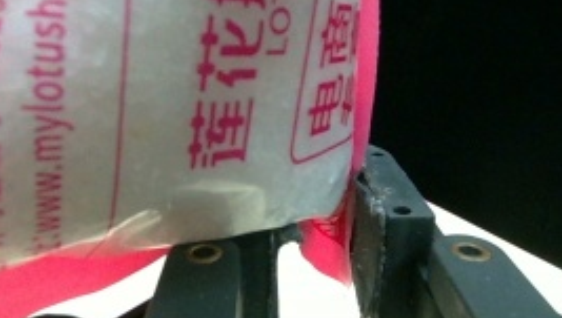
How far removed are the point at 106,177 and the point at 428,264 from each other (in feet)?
0.172

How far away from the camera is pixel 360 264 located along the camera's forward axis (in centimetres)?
8.7

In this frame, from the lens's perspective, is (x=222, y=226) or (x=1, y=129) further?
(x=222, y=226)

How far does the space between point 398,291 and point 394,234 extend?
0.011 m

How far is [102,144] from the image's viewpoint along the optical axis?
0.196 ft

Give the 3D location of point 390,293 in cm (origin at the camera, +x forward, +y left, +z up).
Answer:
(7.9, -1.9, -2.3)

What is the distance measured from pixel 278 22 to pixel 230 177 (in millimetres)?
25

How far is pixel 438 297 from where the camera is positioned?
0.072 m

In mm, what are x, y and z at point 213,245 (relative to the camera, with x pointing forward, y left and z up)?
(75, 11, -14)

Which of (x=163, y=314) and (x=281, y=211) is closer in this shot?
(x=163, y=314)

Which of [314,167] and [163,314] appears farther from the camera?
[314,167]

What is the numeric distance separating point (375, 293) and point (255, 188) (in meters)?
0.028

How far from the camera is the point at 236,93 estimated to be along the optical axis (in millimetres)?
65

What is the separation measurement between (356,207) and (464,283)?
0.026 meters

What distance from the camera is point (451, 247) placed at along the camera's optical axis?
75 millimetres

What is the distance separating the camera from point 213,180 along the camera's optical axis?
2.78 inches

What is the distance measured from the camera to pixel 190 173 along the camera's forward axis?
0.225 ft

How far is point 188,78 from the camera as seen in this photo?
0.060 meters

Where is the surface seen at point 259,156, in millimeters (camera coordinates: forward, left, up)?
(72, 3, 0)

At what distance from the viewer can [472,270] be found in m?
0.069
